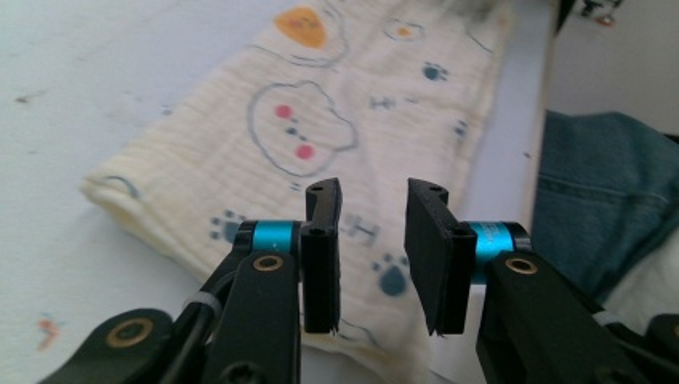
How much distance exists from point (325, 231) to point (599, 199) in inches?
11.66

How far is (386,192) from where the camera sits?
164 mm

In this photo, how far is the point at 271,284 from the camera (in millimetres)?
64

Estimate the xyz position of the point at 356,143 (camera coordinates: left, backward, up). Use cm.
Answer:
(-1.0, -18.4, 2.5)

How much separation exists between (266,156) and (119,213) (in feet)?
0.22

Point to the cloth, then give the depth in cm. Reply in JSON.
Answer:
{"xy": [321, 120], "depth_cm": 19.3}

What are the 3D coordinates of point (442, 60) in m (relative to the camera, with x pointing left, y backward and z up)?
(-0.073, -0.241, 0.092)

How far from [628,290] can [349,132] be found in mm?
225

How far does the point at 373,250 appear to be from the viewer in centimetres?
14.5

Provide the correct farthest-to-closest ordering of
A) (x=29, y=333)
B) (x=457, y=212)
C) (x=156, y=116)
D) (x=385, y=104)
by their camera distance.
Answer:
(x=385, y=104)
(x=156, y=116)
(x=457, y=212)
(x=29, y=333)

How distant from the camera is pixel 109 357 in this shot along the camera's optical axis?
5.0cm

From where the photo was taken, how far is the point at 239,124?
0.605 ft

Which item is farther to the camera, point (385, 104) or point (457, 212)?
point (385, 104)

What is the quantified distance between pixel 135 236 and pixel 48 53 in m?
0.16

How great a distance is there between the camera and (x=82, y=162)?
16.2 centimetres

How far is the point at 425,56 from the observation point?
242mm

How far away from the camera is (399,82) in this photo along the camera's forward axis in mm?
221

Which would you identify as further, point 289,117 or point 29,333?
point 289,117
